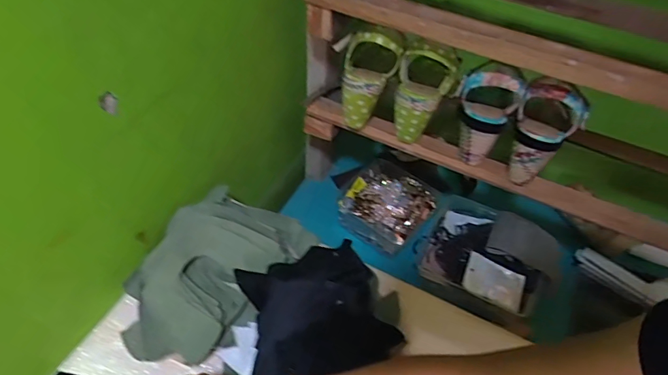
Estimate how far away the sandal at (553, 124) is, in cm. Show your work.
Endpoints: (565, 81), (522, 185)
True span ≈ 14.8 cm
Apparent span = √((565 − 522)² + (185 − 81)²) = 113 px
Focal length ≈ 450 px
Depth = focal length × true span / apparent span = 450 × 14.8 / 113 = 58.9 cm
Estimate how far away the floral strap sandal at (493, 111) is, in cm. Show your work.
Endpoints: (514, 66), (466, 163)
True span ≈ 15.1 cm
Apparent span = √((514 − 466)² + (163 − 66)²) = 108 px
Depth = focal length × true span / apparent span = 450 × 15.1 / 108 = 62.9 cm
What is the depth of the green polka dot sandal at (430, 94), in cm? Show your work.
Endpoints: (437, 42), (404, 142)
True span ≈ 15.0 cm
Apparent span = √((437 − 404)² + (142 − 42)²) = 105 px
Depth = focal length × true span / apparent span = 450 × 15.0 / 105 = 64.3 cm
